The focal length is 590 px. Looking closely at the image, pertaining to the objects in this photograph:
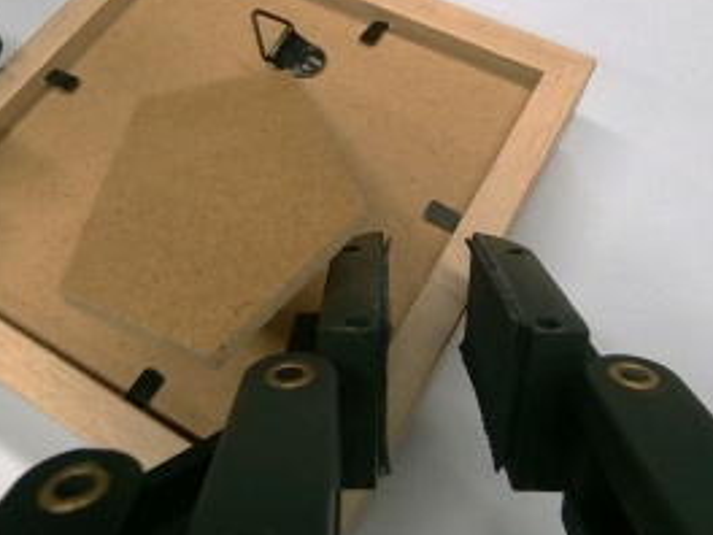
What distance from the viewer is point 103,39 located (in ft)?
0.450

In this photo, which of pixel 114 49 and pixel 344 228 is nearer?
pixel 344 228

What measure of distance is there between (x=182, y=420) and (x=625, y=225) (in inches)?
4.59

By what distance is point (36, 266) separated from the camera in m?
0.106

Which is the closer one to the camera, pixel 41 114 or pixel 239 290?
pixel 239 290

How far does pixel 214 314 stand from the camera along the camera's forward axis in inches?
3.16

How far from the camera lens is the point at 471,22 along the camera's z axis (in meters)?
0.121

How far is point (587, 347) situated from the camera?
69 millimetres

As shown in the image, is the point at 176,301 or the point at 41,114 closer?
the point at 176,301

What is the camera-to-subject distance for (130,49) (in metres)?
0.134

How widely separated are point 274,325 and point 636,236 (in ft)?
0.328

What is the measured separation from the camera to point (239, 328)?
78 mm

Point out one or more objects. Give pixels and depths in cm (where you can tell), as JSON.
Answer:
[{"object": "triangular hanger", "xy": [282, 41]}, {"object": "backing board", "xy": [455, 101], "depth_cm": 11.7}, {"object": "easel stand", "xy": [212, 214], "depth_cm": 9.4}]

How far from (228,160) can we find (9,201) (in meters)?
0.046

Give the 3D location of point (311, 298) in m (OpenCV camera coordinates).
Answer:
(-0.007, 0.005, 0.099)

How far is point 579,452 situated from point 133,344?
0.071 m

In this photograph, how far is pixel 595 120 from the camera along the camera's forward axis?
16.2cm

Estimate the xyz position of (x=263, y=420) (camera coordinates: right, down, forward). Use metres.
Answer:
(-0.009, 0.015, 0.060)
